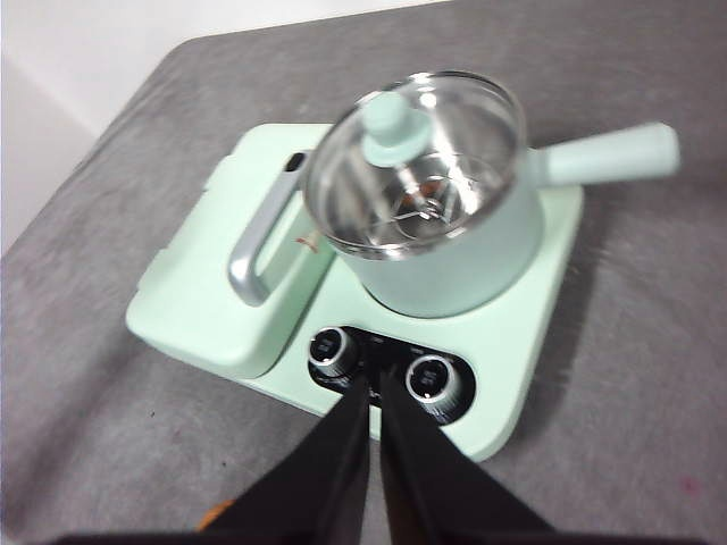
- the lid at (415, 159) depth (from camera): 0.33 metres
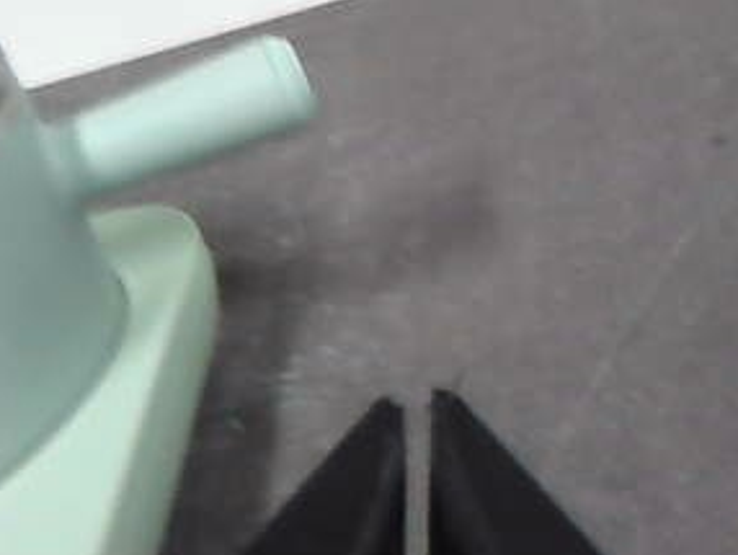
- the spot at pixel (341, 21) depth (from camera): 0.69 metres
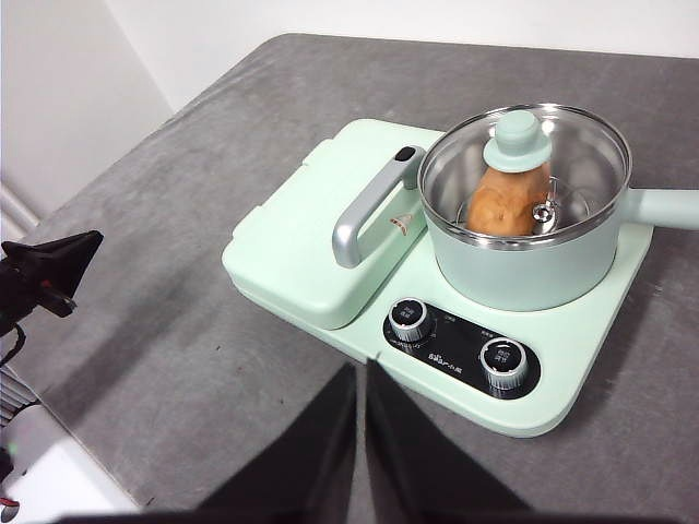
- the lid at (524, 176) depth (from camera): 0.37 metres
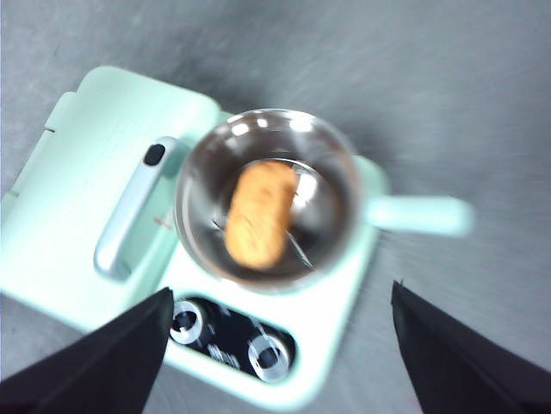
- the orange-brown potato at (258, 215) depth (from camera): 0.31 metres
